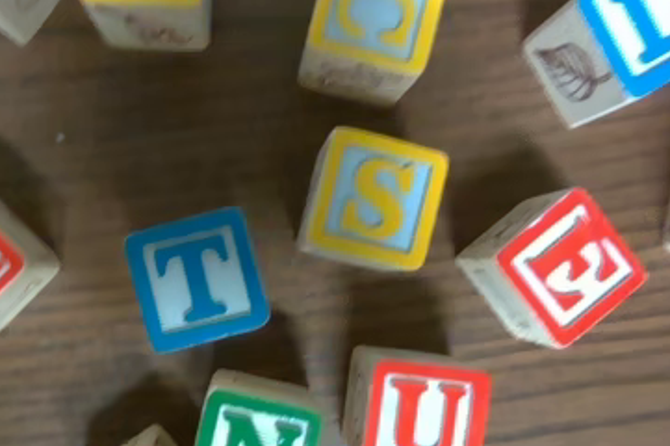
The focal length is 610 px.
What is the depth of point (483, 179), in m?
0.18
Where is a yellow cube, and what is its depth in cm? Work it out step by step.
Pixel: (145, 4)
Opposite edges: (88, 10), (210, 10)
Size in the image = 210 - 88 = 122 px
Physical size ≈ 3.0 cm
Distance = focal length · physical size / size in the image = 610 · 3.0 / 122 = 15.0 cm
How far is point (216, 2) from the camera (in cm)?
17.5
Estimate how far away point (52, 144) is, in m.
0.18
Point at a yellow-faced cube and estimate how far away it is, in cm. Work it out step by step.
Pixel: (377, 13)
Opposite edges: (313, 12), (432, 42)
Size in the image = √((432 - 313)² + (42 - 12)²) = 123 px
Physical size ≈ 3.0 cm
Distance = focal length · physical size / size in the image = 610 · 3.0 / 123 = 14.9 cm
